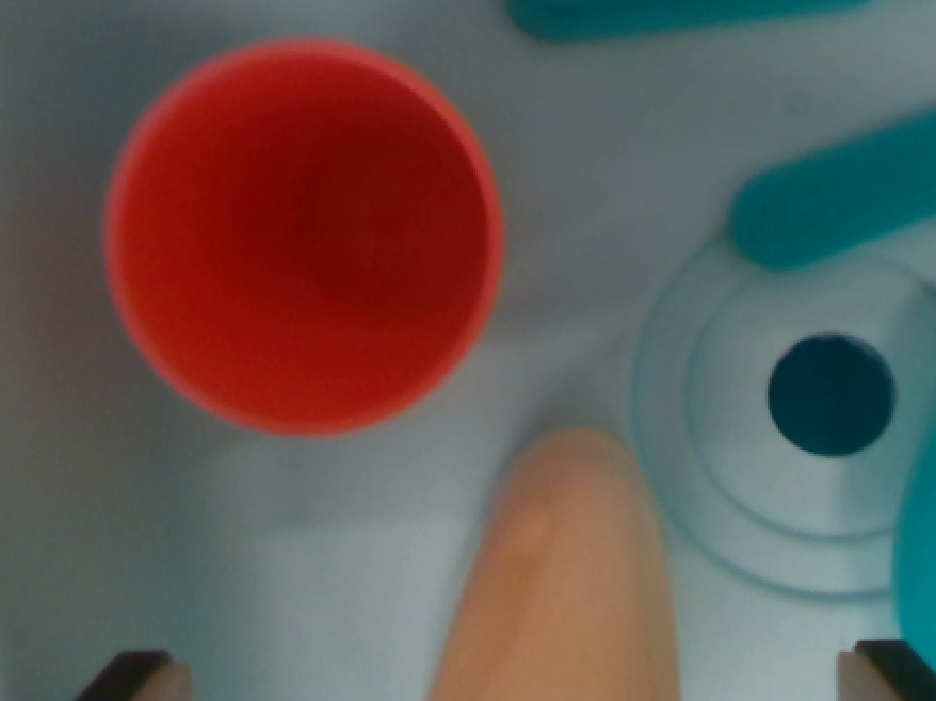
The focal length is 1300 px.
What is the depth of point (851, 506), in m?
0.19
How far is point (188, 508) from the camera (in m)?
0.18
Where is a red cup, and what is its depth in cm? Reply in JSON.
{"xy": [305, 220], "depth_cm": 18.5}
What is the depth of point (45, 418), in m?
0.15
